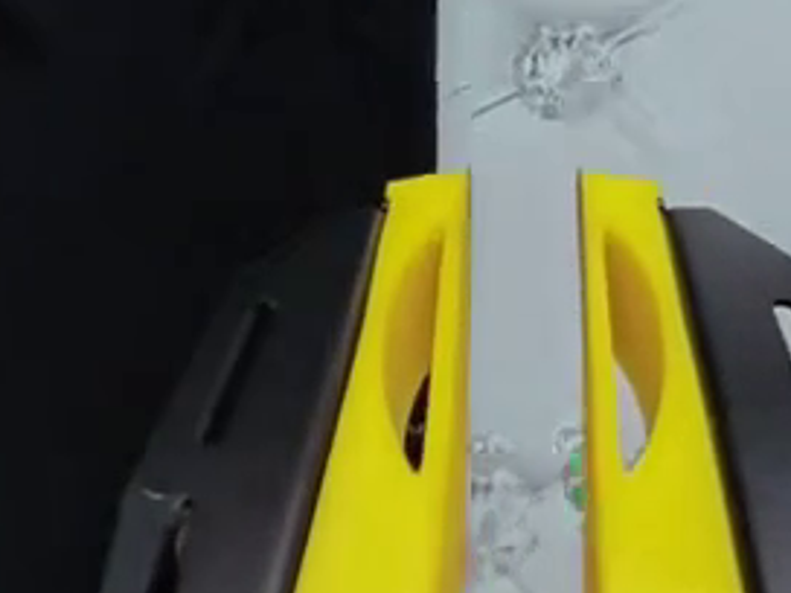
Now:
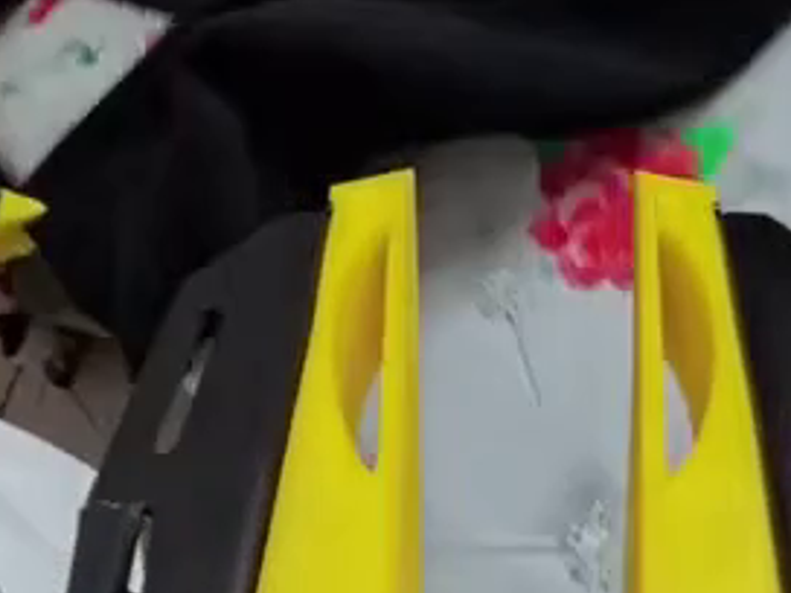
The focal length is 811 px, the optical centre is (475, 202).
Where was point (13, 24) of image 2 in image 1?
out of view
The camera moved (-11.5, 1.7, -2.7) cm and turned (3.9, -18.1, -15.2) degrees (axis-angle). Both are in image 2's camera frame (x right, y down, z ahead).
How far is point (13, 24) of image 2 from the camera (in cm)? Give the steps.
In image 1: out of view, so can't triangulate
Depth by eye ≈ 91.4 cm
